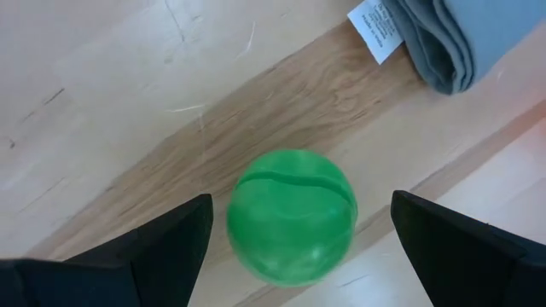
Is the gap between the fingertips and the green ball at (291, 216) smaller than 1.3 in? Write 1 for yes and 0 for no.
1
